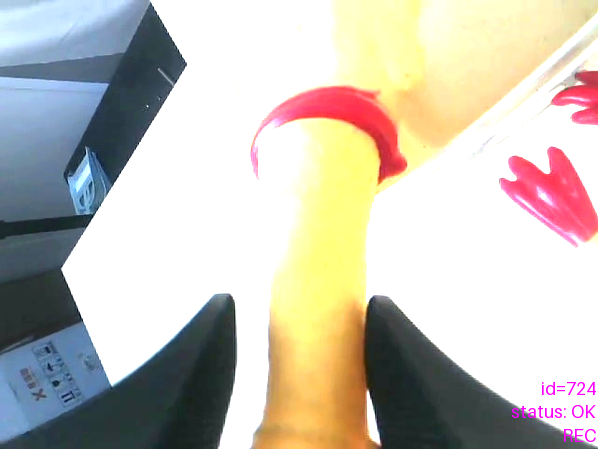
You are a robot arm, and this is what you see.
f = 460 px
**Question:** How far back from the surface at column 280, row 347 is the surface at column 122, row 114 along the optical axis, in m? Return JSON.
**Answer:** {"answer_m": 0.723}

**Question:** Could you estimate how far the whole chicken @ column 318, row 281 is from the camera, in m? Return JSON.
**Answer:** {"answer_m": 0.110}

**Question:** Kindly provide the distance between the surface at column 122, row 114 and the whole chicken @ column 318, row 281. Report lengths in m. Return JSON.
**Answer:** {"answer_m": 0.811}

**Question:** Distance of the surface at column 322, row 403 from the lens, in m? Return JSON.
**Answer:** {"answer_m": 0.103}

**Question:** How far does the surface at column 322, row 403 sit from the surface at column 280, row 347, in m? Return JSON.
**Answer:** {"answer_m": 0.016}

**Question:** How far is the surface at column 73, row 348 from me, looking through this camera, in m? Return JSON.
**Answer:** {"answer_m": 1.212}

